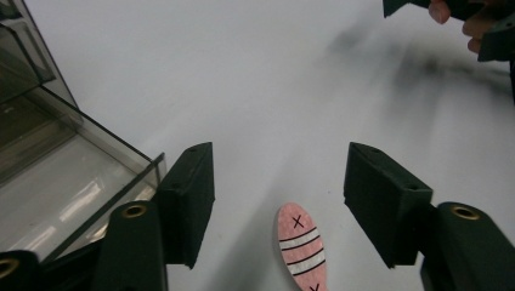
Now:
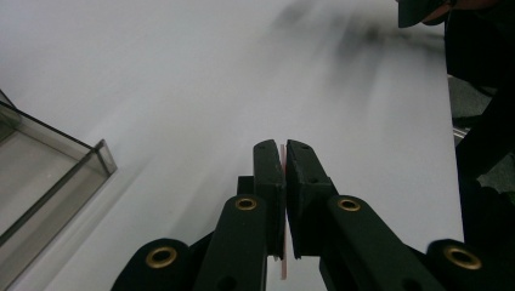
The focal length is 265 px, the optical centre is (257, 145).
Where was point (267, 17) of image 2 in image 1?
[322, 41]
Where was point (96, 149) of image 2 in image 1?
[156, 163]
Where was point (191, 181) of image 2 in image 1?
[242, 205]
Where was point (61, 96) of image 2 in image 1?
[120, 103]
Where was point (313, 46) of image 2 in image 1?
[369, 74]
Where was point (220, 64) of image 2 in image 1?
[274, 85]
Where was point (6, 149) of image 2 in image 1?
[67, 152]
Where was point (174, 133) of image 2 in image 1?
[226, 152]
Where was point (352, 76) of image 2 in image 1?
[411, 109]
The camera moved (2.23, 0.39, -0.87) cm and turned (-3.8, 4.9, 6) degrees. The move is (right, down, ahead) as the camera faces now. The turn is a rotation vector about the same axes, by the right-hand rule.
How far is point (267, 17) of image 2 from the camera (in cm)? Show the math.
Same point in image 1: (322, 41)
Lens distortion: small
Corrected for the turn = (322, 41) rotated by (3.8, -4.9, -6) degrees = (288, 17)
Parallax in x = 288 - 267 = 21 px
Pixels from centre = 288 - 257 = 31 px
Depth = (focal length * move right - pixels from centre * move ahead) / parallax = (265 * 2.23 - 31 * (-0.87)) / 21 = (590.95 - (-26.97)) / 21 = 617.92 / 21 = 29.4 cm
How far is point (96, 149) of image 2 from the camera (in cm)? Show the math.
Same point in image 1: (156, 163)
Lens distortion: small
Corrected for the turn = (156, 163) rotated by (3.8, -4.9, -6) degrees = (131, 158)
Parallax in x = 131 - 96 = 35 px
Pixels from centre = 131 - 257 = -126 px
Depth = (focal length * move right - pixels from centre * move ahead) / parallax = (265 * 2.23 - (-126) * (-0.87)) / 35 = (590.95 - 109.62) / 35 = 481.33 / 35 = 13.8 cm
